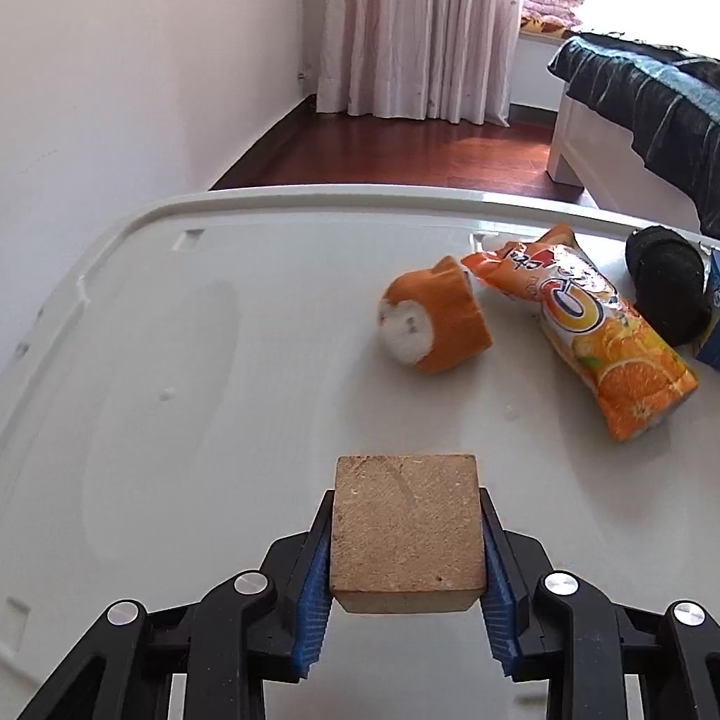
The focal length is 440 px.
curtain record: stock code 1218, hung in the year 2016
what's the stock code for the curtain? the curtain's stock code is 1218.
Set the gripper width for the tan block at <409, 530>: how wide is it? 0.034 m
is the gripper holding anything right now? yes, it's holding a tan block between its fingers.
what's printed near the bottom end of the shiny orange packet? there's a picture of a cut orange on it.
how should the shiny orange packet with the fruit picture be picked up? gently, without squeezing hard
